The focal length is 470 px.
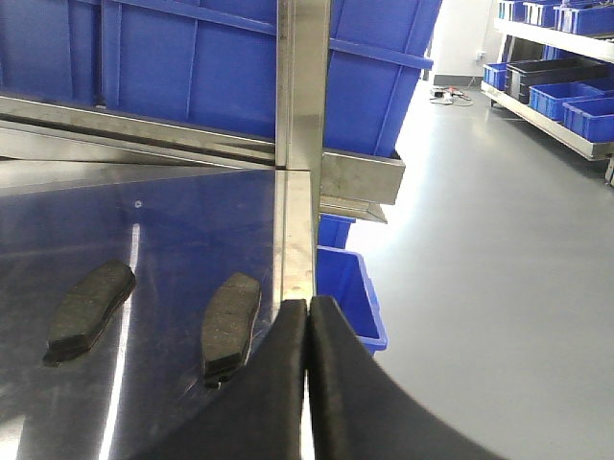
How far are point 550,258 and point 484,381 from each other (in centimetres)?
88.5

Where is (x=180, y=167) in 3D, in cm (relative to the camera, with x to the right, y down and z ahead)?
(-17.1, -6.6, 64.9)

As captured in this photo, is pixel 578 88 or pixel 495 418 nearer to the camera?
pixel 495 418

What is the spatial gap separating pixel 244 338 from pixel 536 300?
1.74 meters

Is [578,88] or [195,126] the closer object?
[195,126]

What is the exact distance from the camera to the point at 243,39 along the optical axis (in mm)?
657

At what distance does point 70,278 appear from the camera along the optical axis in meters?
0.40

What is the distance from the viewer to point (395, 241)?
2.14 metres

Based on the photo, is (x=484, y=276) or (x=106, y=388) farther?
(x=484, y=276)

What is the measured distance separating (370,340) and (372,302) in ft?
0.40

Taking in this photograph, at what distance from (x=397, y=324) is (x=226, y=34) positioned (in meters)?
1.24

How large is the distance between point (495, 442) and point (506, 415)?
10.3 centimetres

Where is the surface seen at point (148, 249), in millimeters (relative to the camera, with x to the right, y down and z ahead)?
(-148, 32, 447)

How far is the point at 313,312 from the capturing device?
0.12m

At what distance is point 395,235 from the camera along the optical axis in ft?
7.17

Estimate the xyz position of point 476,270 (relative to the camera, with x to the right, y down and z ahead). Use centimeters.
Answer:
(69.9, 22.8, 195.9)

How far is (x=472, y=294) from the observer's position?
181.1 cm

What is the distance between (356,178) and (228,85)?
231 millimetres

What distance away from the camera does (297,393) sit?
8.0cm

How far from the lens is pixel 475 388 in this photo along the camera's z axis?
140.1 centimetres

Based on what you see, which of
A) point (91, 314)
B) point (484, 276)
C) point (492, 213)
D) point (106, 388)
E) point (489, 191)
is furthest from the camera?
point (489, 191)

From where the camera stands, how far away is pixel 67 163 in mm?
629

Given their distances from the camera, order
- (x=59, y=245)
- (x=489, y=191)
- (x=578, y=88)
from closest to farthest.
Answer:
(x=59, y=245), (x=489, y=191), (x=578, y=88)
